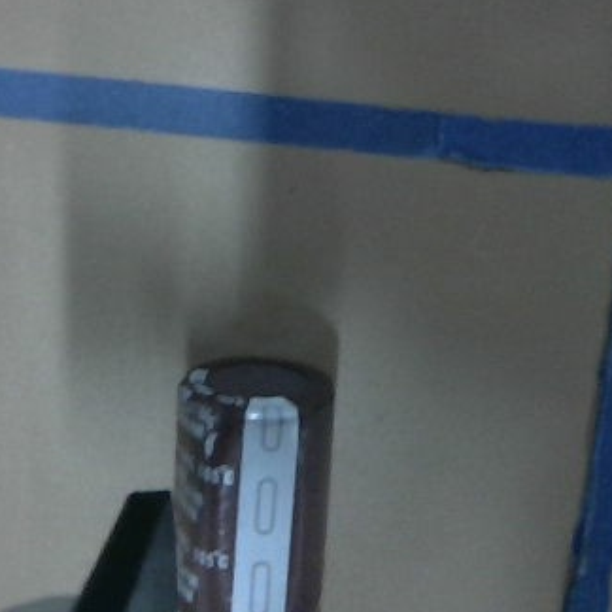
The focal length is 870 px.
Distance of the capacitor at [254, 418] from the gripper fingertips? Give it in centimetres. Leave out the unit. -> 3.5
